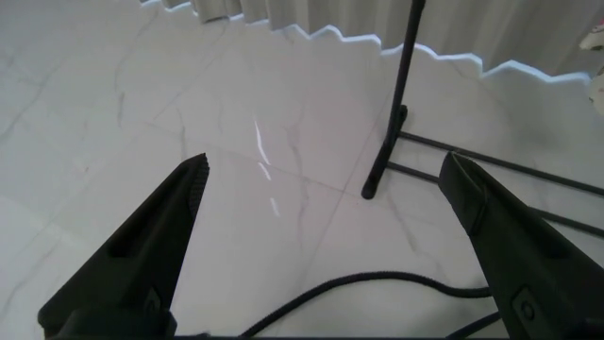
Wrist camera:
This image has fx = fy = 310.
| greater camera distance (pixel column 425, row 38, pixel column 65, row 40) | pixel column 65, row 40 |
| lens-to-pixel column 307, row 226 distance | 0.896 metres |
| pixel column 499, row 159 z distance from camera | 0.968 metres |
